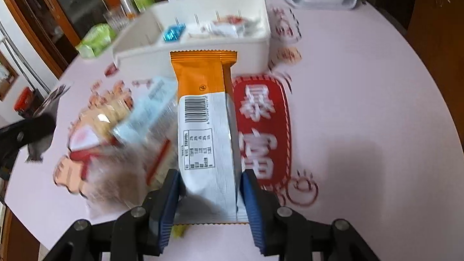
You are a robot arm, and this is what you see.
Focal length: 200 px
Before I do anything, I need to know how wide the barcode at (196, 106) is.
1.5 centimetres
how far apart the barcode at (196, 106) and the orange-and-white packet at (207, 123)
1.4 centimetres
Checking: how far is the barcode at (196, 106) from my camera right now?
13.0 centimetres
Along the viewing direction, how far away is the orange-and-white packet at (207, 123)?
12.5 centimetres
